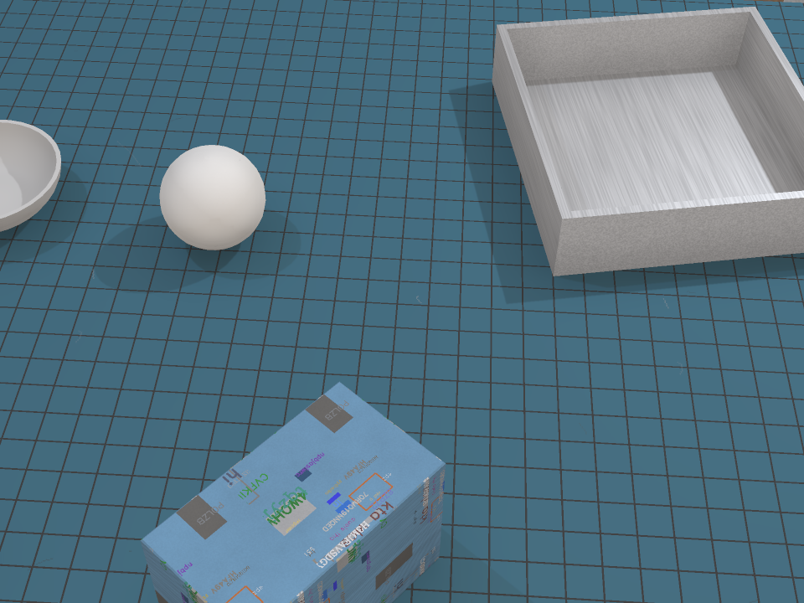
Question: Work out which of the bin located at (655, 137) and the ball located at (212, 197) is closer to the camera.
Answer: In this photo, of the bin located at (655, 137) and the ball located at (212, 197), the one closer to the camera is the ball.

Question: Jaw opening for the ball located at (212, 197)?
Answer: Side to side, the width of the ball located at (212, 197) is about 65 mm.

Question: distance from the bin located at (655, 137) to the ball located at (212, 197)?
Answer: In the real scene, the bin located at (655, 137) and the ball located at (212, 197) are separated by 328 mm, point to point.

